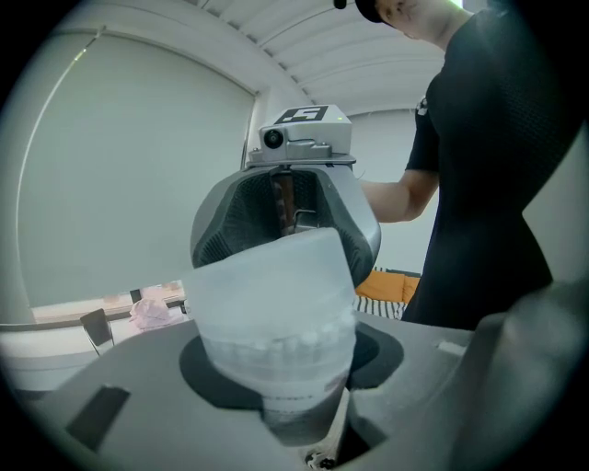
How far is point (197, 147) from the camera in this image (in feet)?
3.020

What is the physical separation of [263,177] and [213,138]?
1.403 meters

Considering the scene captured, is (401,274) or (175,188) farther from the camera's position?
(401,274)

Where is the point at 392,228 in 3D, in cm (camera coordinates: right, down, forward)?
(118.7, -8.2, 147.0)

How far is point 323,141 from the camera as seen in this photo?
122 mm

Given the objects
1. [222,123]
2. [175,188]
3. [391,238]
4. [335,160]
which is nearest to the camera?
[335,160]

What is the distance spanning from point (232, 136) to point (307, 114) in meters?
1.488

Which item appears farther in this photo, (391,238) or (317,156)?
(391,238)

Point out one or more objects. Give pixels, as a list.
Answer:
- cotton swab container [272,308]

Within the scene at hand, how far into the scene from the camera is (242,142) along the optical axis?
1274 mm

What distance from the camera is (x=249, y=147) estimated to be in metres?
1.277

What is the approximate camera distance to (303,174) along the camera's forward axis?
11.4cm

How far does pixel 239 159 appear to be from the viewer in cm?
128.8

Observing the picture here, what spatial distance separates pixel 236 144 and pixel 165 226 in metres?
1.028

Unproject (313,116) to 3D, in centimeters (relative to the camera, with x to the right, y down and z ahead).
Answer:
(2.1, -12.8, 12.2)

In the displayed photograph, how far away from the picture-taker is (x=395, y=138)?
55.03 inches

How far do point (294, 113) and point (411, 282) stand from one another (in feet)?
5.887

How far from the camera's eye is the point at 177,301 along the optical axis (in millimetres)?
896
